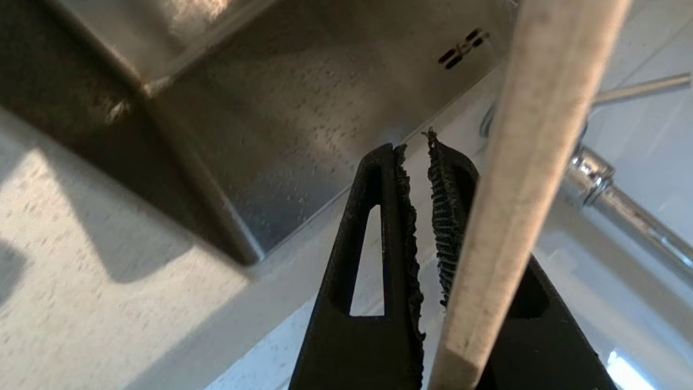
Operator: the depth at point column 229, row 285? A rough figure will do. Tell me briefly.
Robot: Maybe 35 centimeters.
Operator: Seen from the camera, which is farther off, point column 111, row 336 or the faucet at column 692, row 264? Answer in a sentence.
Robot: The farther one is the faucet at column 692, row 264.
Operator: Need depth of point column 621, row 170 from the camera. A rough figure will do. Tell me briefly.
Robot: 45 centimeters from the camera.
